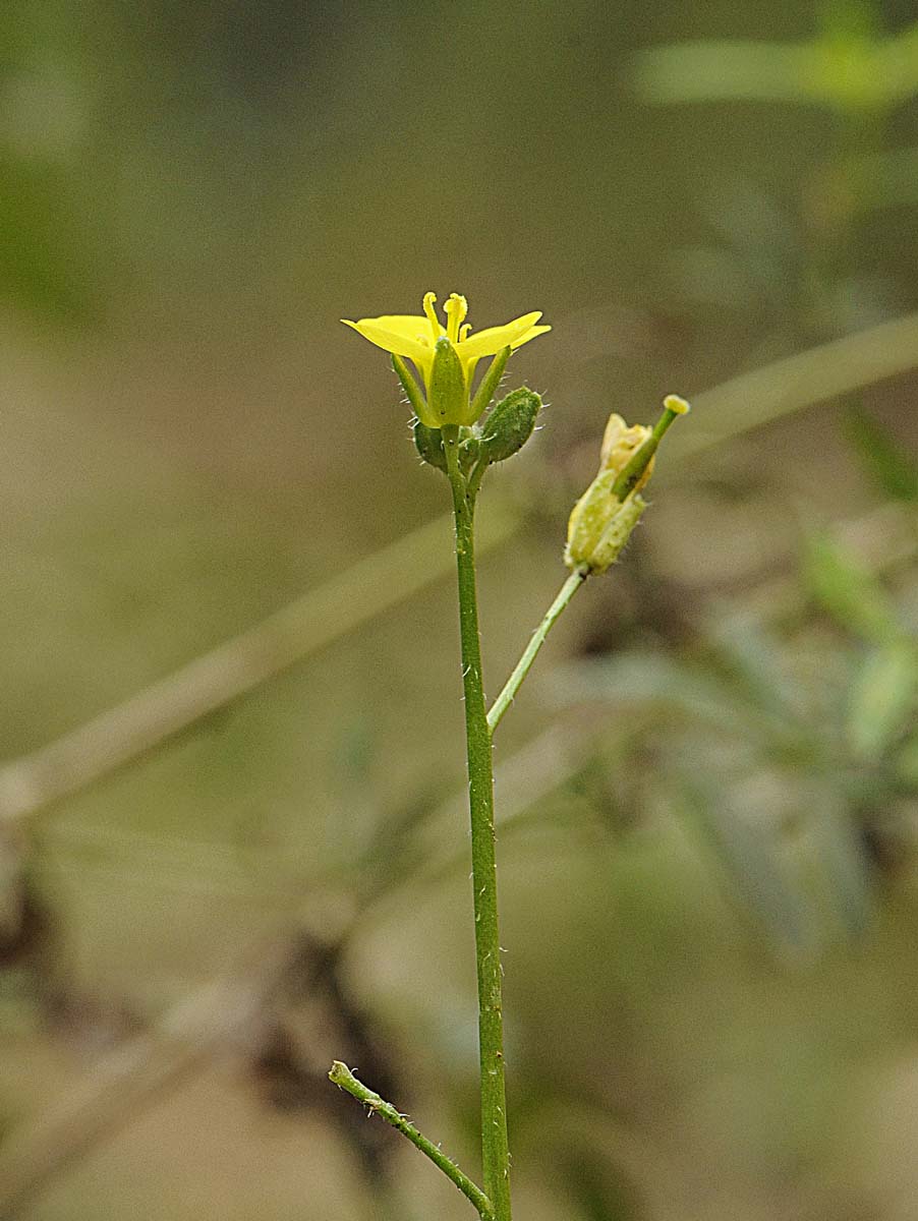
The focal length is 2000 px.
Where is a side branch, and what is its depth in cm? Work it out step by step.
Position in the image: (534, 646)
Edges: (489, 728), (582, 566)
Size in the image = sqrt((582 - 489)^2 + (728 - 566)^2) = 187 px
Actual size ≈ 1.0 cm
Depth = focal length * actual size / size in the image = 2000 * 1.0 / 187 = 10.7 cm
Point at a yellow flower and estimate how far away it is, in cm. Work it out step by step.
Position in the image: (447, 352)
Edges: (342, 320), (550, 330)
Size in the image = sqrt((550 - 342)^2 + (330 - 320)^2) = 208 px
Actual size ≈ 1.1 cm
Depth = focal length * actual size / size in the image = 2000 * 1.1 / 208 = 10.6 cm
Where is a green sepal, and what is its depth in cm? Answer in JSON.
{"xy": [447, 386], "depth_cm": 11.0}
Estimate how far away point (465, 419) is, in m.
0.110
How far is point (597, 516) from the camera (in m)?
0.115
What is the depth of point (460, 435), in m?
0.110
